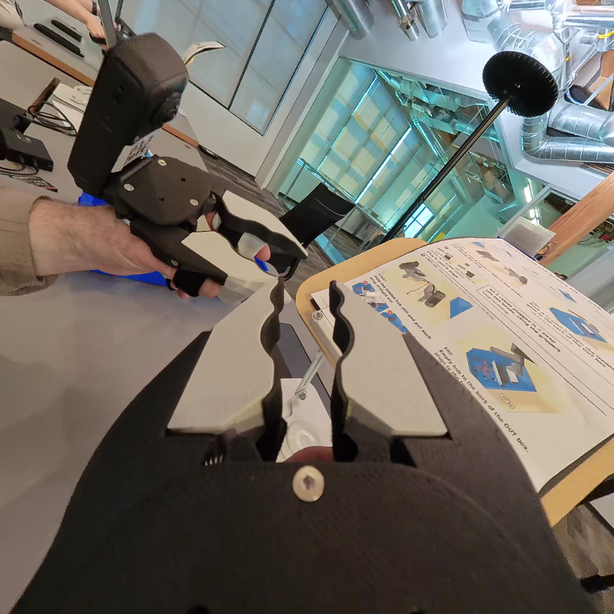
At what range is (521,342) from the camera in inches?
11.81

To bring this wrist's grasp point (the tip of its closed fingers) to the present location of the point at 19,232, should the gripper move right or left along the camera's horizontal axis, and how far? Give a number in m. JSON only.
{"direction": "left", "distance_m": 0.218}

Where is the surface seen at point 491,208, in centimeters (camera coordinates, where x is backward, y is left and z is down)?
(-492.9, -352.2, -188.2)

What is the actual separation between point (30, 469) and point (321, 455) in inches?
9.48

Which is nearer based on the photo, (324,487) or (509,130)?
(324,487)

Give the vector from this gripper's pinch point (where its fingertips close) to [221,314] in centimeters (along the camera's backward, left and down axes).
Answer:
(-34.4, 16.5, 2.9)

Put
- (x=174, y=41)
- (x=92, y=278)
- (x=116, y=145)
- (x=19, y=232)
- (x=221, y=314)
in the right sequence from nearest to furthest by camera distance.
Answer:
(x=116, y=145)
(x=19, y=232)
(x=92, y=278)
(x=221, y=314)
(x=174, y=41)

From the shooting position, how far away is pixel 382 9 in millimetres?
3570

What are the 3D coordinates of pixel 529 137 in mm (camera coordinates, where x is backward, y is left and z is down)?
(-2675, -2307, -1755)

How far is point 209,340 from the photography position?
90 mm

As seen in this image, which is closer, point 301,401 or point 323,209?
point 301,401

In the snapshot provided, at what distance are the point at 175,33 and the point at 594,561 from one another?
288.29 inches

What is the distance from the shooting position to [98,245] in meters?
0.21

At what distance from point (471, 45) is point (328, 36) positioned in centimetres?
255.2

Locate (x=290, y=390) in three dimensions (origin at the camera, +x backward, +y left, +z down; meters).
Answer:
(-0.451, 0.029, 0.146)

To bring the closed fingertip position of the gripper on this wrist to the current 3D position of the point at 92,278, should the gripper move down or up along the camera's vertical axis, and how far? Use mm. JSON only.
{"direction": "up", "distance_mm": 27}

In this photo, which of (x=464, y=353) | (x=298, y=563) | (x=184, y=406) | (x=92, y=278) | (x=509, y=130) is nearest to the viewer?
(x=298, y=563)

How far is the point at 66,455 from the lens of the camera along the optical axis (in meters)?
0.23

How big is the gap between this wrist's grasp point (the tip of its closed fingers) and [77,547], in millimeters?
128

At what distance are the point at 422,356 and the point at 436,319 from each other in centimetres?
27.1

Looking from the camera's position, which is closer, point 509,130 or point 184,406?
point 184,406

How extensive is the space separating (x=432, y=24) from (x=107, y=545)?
4477 millimetres

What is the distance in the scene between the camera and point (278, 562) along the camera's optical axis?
0.04m

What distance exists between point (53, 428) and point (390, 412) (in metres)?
0.32

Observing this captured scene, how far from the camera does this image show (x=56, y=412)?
0.815ft

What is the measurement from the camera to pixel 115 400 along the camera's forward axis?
28.5 cm

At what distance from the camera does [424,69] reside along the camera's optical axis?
3.03 m
